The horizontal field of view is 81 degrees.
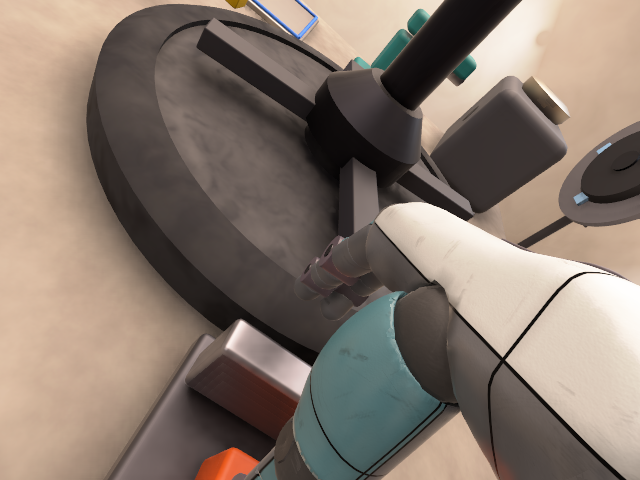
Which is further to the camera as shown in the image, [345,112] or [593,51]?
[593,51]

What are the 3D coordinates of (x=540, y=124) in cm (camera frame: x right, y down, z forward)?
(41.6, -21.8, 70.2)

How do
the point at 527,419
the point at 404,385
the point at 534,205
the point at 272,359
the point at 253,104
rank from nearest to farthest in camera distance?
the point at 527,419 < the point at 404,385 < the point at 272,359 < the point at 253,104 < the point at 534,205

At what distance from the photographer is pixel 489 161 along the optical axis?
762 millimetres

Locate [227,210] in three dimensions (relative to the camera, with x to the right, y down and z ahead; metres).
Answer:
(-0.079, -0.025, 0.320)

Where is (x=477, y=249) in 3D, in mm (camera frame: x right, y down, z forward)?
(41, 2, 97)

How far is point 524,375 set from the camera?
0.224 ft

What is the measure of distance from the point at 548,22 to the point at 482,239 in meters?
2.696

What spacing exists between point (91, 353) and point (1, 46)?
303 millimetres

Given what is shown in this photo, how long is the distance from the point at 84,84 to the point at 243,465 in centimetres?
38.2

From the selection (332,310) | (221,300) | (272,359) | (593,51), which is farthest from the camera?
(593,51)

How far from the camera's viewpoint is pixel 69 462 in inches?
8.37

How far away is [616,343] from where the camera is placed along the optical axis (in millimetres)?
62

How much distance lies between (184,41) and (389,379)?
458 mm

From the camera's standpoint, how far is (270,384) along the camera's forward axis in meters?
0.205

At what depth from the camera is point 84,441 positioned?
22.2cm

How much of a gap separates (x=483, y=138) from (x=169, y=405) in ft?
2.413

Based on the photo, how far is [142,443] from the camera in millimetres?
206

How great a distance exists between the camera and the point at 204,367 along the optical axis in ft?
0.701

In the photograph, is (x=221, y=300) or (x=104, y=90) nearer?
(x=221, y=300)

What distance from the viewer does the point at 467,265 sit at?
0.094m

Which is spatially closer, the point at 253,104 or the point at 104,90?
the point at 104,90

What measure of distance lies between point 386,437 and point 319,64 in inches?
25.47
